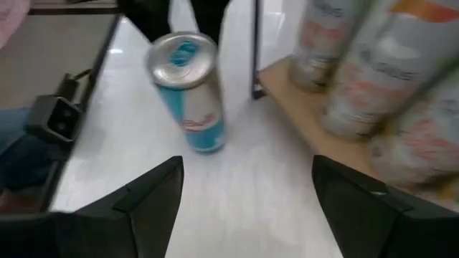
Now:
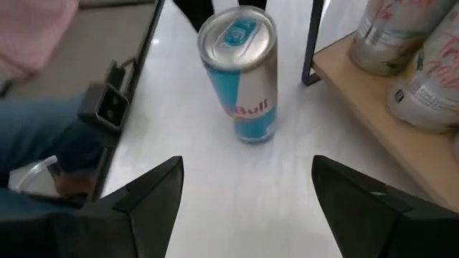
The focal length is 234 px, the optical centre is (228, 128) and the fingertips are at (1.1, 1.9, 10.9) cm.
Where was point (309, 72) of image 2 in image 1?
[254, 88]
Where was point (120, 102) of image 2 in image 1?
[71, 114]
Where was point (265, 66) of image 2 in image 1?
[208, 84]
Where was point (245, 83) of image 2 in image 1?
[191, 99]
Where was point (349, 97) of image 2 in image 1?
[287, 111]
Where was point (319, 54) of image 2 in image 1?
[263, 73]
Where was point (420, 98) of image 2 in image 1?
[338, 112]
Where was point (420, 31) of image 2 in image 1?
[335, 57]
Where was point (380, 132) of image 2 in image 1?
[312, 141]
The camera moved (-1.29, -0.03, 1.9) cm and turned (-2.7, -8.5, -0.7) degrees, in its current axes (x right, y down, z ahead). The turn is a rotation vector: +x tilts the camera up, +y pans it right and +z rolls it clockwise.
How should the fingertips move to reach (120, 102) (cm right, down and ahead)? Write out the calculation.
Same point in image 1: (71, 114)
Lens distortion: small
With the camera's turn undone = (71, 114) rotated by (2.7, 8.5, 0.7) degrees = (117, 103)
Parallax in x = 117 - 120 = -3 px, too small to triangulate
Depth ≈ 28.0 cm
Right of the camera ≈ -13.1 cm
Down from the camera ≈ -3.1 cm
Offset = (right, down, depth) - fingertips = (-13.1, -3.1, 28.0) - (1.1, 1.9, 10.9) = (-14.2, -5.0, 17.1) cm
Would the fingertips close on that exact spot? no
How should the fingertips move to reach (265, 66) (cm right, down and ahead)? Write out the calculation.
Same point in image 1: (208, 84)
Lens distortion: small
With the camera's turn undone = (208, 84) rotated by (2.7, 8.5, 0.7) degrees = (243, 72)
Parallax in x = 243 - 265 = -22 px
Pixels from centre = 243 - 228 = 15 px
Depth = (focal length * move right - pixels from centre * move ahead) / parallax = (234 * (-1.29) - 15 * 1.9) / (-22) = (-301.86 - 28.5) / (-22) = -330.36 / (-22) = 15.0 cm
Right of the camera = (x - centre x) * depth / focal length = (265 - 228) * 15.0 / 234 = 2.4 cm
Down from the camera = (y - centre y) * depth / focal length = (66 - 128) * 15.0 / 234 = -4.0 cm
Offset = (right, down, depth) - fingertips = (2.4, -4.0, 15.0) - (1.1, 1.9, 10.9) = (1.3, -5.9, 4.1) cm
Would the fingertips close on that exact spot? no
